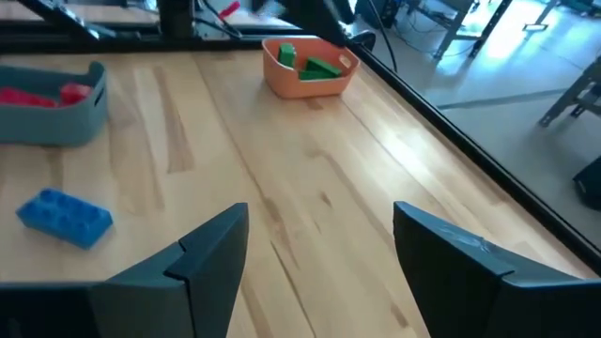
Operator: Would the teal tray located at (66, 126) get closer to the centre if the camera's view shifted left?
Robot: Yes
Operator: Is the horizontal gap from the teal tray located at (66, 126) to the left edge bigger than half the image width?
Robot: No
